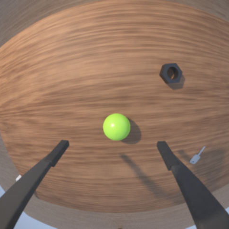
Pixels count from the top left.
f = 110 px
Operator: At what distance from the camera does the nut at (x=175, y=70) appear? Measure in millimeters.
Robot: About 158 millimeters from the camera.
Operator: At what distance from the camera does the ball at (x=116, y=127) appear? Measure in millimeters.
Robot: About 157 millimeters from the camera.
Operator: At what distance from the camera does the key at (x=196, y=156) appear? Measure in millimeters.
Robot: About 206 millimeters from the camera.
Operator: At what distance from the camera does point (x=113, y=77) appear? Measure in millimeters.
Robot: About 178 millimeters from the camera.
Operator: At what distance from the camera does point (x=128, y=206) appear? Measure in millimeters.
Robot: About 277 millimeters from the camera.
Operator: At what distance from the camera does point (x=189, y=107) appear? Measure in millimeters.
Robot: About 180 millimeters from the camera.
